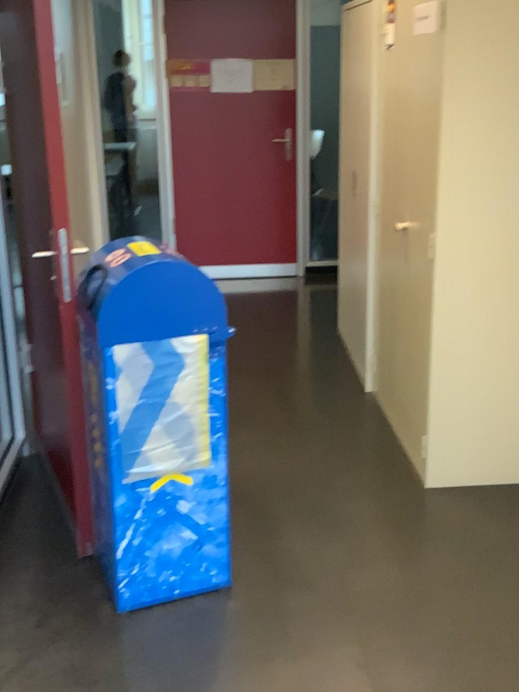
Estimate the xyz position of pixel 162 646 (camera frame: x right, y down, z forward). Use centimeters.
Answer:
(-27, 86, 252)

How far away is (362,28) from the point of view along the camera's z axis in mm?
4250

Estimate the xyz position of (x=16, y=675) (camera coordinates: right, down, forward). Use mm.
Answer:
(-658, 891, 2416)

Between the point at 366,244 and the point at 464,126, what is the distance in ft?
4.17

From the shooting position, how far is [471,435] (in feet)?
11.0

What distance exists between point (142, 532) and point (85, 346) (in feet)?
1.94

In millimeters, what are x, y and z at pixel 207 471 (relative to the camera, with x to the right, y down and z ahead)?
(-157, 381, 2660)

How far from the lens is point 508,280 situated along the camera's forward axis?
3.17m

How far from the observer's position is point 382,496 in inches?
132

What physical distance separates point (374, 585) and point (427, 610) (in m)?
0.20

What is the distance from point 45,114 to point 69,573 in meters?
1.47

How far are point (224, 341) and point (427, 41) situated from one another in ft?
4.59

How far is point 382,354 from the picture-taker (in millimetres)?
3862

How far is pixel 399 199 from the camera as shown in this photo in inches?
140

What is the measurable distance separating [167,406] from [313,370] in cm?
222

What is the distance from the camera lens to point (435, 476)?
3.39 meters

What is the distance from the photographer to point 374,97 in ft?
12.7

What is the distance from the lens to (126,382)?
2.48 metres
